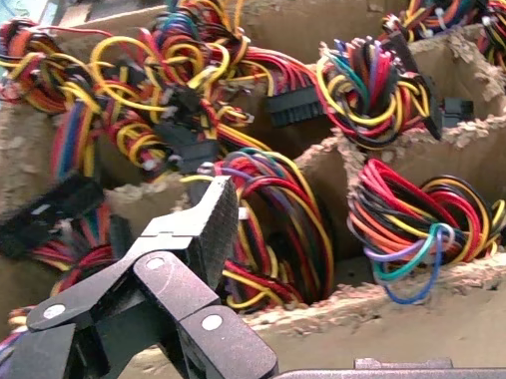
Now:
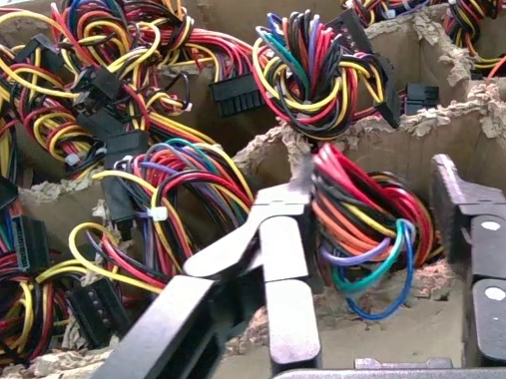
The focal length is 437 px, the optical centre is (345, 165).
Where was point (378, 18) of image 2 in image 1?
[417, 37]
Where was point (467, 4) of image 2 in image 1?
[500, 26]
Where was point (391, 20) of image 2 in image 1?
[429, 39]
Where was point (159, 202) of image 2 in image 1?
[240, 204]
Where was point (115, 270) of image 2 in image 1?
hidden
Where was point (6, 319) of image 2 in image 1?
hidden
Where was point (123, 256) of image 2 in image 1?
hidden
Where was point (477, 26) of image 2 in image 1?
out of view
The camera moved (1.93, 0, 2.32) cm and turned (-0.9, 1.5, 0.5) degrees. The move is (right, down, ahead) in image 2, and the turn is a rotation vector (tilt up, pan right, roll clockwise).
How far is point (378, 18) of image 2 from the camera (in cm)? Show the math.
In image 1: (417, 37)
Lens distortion: small
Without the rotation = (417, 37) rotated by (0.9, -1.5, -0.5) degrees = (404, 29)
Parallax in x = 404 − 378 = 26 px
Pixels from centre = 404 − 345 = 59 px
Depth = (focal length × move right − pixels from centre × move ahead) / parallax = (437 × 1.93 − 59 × 2.32) / 26 = (843.41 − 136.88) / 26 = 706.53 / 26 = 27.2 cm
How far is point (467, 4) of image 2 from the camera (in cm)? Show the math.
In image 1: (500, 26)
Lens distortion: small
Without the rotation = (500, 26) rotated by (0.9, -1.5, -0.5) degrees = (487, 18)
Parallax in x = 487 − 467 = 20 px
Pixels from centre = 487 − 345 = 142 px
Depth = (focal length × move right − pixels from centre × move ahead) / parallax = (437 × 1.93 − 142 × 2.32) / 20 = (843.41 − 329.44) / 20 = 513.97 / 20 = 25.7 cm
